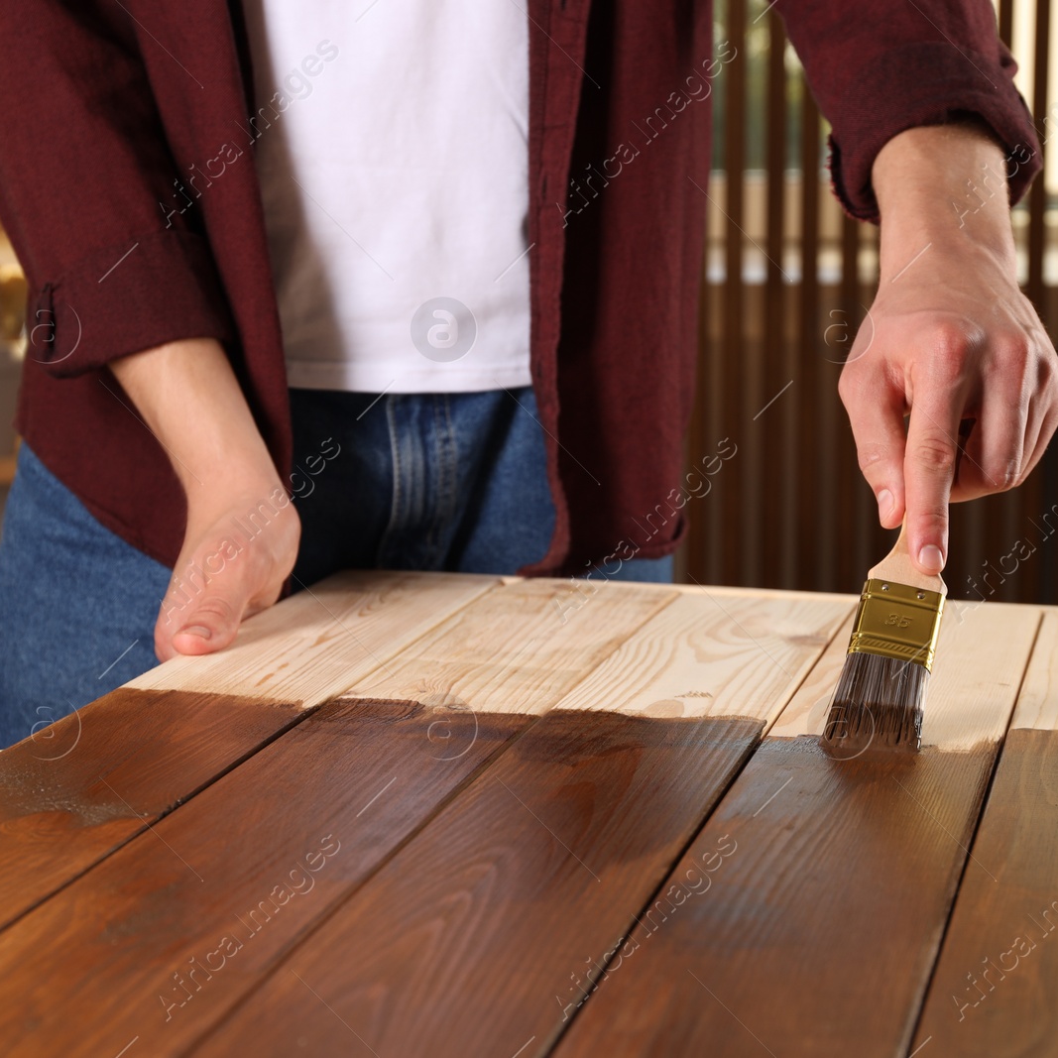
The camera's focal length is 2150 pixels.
10 cm of clearance, enough for the paint brush?
Answer:
yes
Which one is closer to the lens, the paint brush or the blue jeans, in this image?
Answer:
the paint brush
